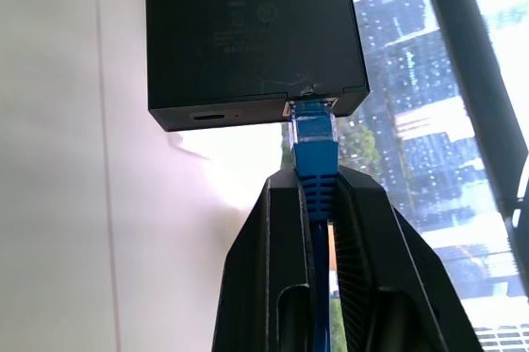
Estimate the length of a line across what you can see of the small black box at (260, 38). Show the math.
Actual size ≈ 5.6 cm
Opposite edges: (147, 48), (356, 31)
Apparent size = √((356 − 147)² + (48 − 31)²) = 210 px
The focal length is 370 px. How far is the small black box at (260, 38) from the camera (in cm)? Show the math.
Distance from the camera = focal length × actual size ÷ apparent size = 370 × 5.6 ÷ 210 = 9.9 cm
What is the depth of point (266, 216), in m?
0.075
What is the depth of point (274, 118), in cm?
10.5
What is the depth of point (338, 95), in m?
0.094
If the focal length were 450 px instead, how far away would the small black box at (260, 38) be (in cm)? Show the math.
Distance from the camera = focal length × actual size ÷ apparent size = 450 × 5.6 ÷ 210 = 12.0 cm
